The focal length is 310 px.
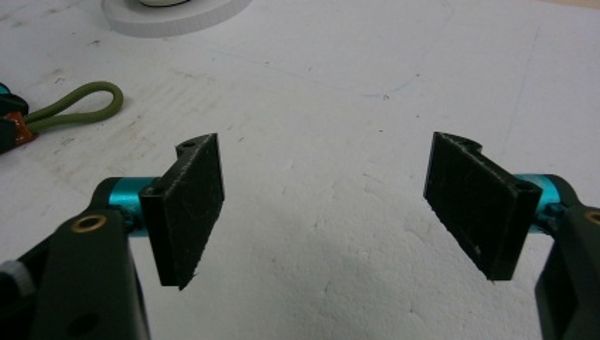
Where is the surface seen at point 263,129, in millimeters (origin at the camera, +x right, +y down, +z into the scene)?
(-24, -27, 207)

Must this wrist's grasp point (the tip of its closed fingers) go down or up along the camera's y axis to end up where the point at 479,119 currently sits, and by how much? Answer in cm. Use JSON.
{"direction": "up", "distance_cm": 3.9}

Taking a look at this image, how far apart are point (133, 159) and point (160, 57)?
4.84 inches

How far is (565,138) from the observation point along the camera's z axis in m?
0.181

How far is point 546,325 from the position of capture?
6.6 cm

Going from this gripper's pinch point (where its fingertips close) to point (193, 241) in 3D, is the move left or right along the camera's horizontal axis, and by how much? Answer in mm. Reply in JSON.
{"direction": "left", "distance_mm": 39}

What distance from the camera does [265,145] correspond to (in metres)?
0.198

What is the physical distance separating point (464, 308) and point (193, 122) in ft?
0.634

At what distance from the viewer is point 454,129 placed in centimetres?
19.3

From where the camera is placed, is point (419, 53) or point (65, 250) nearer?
point (65, 250)

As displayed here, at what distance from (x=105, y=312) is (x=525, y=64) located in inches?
11.26

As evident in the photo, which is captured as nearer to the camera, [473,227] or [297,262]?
[473,227]

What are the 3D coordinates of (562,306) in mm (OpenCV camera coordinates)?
(53, 28, 62)

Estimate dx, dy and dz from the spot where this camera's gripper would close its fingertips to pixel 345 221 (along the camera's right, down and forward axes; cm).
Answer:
(1.5, 2.0, 4.7)

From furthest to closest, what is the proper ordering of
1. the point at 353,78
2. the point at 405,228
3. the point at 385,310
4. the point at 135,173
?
the point at 353,78
the point at 135,173
the point at 405,228
the point at 385,310

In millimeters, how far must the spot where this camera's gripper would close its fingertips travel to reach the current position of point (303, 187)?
63

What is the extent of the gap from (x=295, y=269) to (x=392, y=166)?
3.22 inches

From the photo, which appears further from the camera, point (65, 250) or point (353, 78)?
point (353, 78)

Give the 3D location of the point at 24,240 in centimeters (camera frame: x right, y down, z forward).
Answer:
(-15.2, 3.9, 16.9)

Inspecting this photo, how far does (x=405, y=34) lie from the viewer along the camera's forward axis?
0.871 ft

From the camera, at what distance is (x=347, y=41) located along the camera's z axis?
0.872 feet

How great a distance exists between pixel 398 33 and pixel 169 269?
268 millimetres

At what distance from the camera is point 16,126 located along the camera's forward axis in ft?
0.686

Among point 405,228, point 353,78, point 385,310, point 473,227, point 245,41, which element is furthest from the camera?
point 245,41

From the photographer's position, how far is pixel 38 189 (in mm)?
191

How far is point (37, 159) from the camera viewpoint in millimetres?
208

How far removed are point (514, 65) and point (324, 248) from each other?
0.665 feet
